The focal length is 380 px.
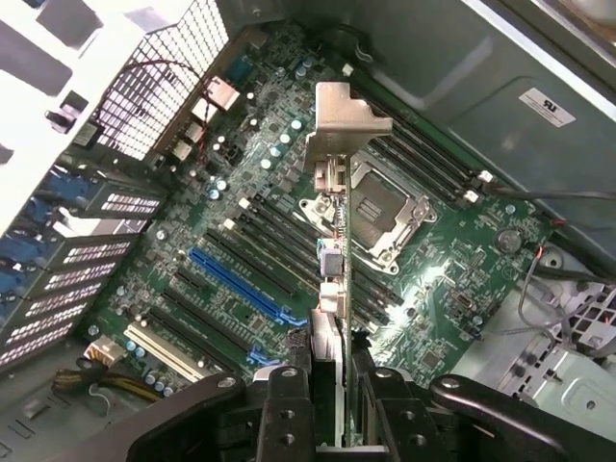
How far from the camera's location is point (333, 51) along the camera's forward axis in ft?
1.042

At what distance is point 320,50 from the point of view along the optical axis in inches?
12.50

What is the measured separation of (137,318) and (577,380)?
0.327 metres

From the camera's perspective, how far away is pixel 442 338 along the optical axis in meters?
0.328

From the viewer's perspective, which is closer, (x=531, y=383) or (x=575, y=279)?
(x=531, y=383)

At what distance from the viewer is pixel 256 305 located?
0.321 m

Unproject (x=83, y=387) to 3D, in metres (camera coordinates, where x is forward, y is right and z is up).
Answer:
(0.260, -0.155, -0.105)

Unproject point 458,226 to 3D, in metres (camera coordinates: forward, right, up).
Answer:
(0.325, 0.131, 0.008)

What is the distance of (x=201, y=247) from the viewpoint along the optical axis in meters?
0.320

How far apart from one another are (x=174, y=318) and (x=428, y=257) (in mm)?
223

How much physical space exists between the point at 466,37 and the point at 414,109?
0.357 ft

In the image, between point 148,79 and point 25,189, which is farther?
point 148,79

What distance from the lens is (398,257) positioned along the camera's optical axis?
0.324m

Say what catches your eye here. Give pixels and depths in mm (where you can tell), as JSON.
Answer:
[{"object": "CPU socket", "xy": [384, 207], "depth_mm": 321}, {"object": "gpu", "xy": [332, 249]}]

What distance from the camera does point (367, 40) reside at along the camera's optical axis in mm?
281

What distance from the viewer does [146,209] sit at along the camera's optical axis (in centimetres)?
29.2

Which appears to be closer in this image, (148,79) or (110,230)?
(148,79)

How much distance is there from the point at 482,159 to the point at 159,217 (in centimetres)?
27.7
